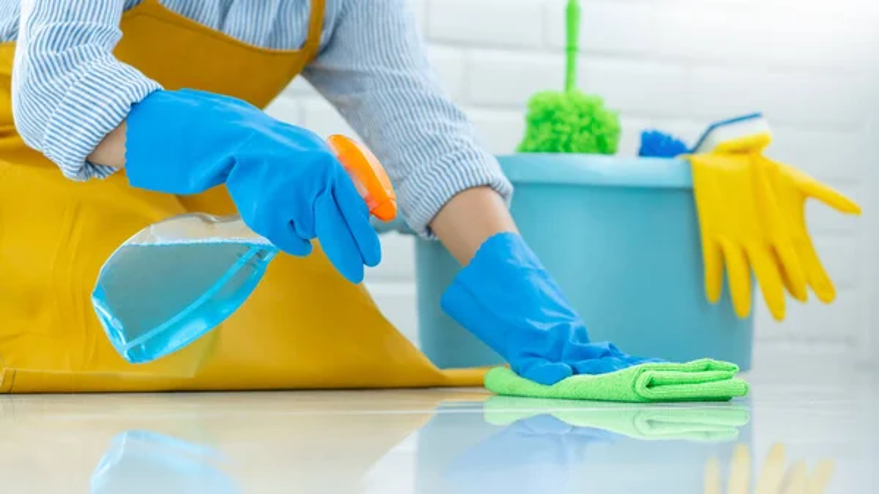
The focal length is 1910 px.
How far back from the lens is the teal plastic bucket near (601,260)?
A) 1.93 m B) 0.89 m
A
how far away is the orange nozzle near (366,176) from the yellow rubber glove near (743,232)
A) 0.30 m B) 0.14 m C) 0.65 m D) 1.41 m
C
